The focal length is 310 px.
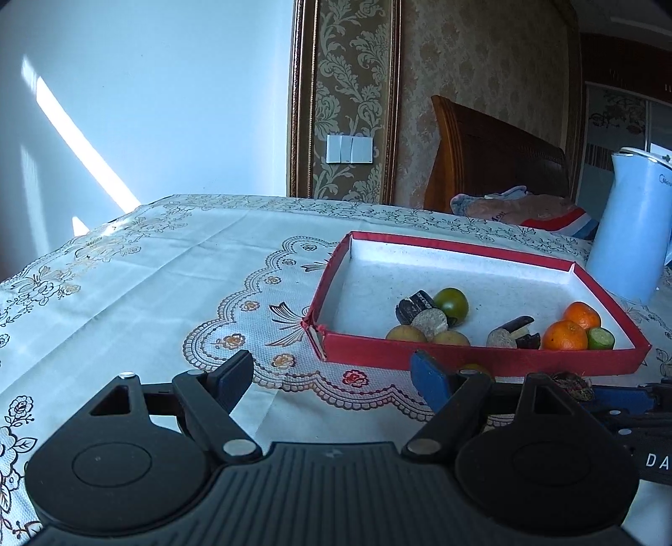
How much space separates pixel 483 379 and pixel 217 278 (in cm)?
28.9

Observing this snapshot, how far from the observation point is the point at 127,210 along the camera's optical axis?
2.389 ft

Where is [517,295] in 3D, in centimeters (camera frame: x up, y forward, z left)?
(-1.8, 31.3, -21.0)

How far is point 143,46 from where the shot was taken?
549 millimetres

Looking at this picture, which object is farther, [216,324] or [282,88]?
[282,88]

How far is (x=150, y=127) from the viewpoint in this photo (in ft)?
2.19

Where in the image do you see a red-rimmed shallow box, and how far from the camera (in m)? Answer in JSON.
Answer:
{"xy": [483, 357], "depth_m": 0.190}

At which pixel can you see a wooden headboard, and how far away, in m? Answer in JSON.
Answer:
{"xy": [496, 164], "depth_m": 1.304}

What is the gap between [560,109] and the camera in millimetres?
1808

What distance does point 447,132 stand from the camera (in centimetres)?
108.1

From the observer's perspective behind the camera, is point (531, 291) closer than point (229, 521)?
No

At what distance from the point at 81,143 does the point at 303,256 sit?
736 mm

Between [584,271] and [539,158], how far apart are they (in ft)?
6.10

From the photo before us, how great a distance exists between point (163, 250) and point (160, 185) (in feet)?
1.61

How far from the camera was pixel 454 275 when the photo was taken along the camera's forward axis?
350 mm

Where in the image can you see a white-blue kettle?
[633, 227]

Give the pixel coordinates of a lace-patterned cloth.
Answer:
(167,272)

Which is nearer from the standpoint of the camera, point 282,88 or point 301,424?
point 301,424

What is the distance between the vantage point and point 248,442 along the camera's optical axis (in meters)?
0.06

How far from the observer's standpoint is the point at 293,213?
1.808ft

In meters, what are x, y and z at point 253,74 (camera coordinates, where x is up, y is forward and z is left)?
(0.571, 0.721, 0.220)
